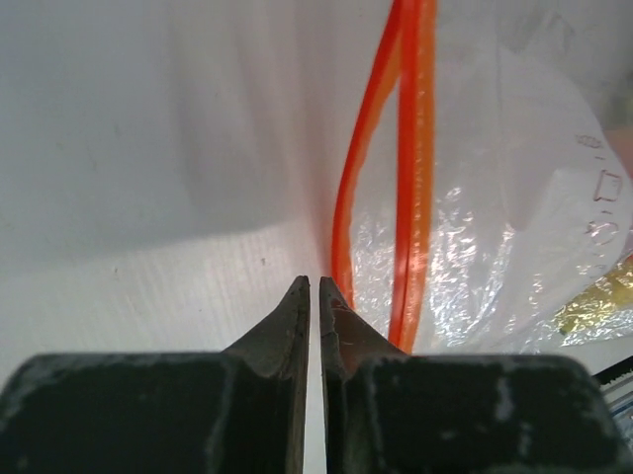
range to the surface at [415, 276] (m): 0.123
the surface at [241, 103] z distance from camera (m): 0.141
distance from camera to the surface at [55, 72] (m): 0.116
